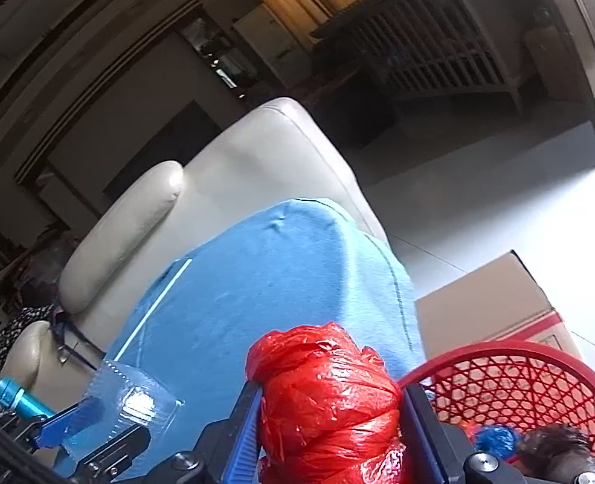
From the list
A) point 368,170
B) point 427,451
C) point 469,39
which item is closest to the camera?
point 427,451

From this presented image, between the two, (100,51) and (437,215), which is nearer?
(437,215)

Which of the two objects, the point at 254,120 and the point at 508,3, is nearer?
the point at 254,120

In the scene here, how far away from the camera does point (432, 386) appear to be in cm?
29.3

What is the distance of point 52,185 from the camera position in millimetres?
3791

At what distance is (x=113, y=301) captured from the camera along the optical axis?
0.967 metres

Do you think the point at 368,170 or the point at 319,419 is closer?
the point at 319,419

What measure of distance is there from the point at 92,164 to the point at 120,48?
1.417 metres

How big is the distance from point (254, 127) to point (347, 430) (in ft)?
3.055

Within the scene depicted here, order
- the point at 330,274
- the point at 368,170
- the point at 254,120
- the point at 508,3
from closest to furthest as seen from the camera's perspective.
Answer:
the point at 330,274, the point at 254,120, the point at 508,3, the point at 368,170

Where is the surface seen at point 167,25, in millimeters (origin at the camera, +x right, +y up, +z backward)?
(-1561, 2579, -3648)

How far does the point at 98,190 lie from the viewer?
13.162ft

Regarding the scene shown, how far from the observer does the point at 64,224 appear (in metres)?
3.953

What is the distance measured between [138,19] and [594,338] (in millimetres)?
4807

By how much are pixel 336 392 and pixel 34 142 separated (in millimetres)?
4902

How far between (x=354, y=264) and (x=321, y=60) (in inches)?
151.82

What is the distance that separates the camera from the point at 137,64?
3711 millimetres

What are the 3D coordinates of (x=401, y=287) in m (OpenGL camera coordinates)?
(0.131, -0.057, -0.454)

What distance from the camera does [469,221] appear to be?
126.5 centimetres

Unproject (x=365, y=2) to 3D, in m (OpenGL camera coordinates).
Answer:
(0.337, 1.346, -1.730)

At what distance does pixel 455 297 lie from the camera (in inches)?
18.79

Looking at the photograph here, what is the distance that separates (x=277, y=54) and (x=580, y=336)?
4175mm

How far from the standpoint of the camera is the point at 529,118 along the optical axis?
56.47 inches
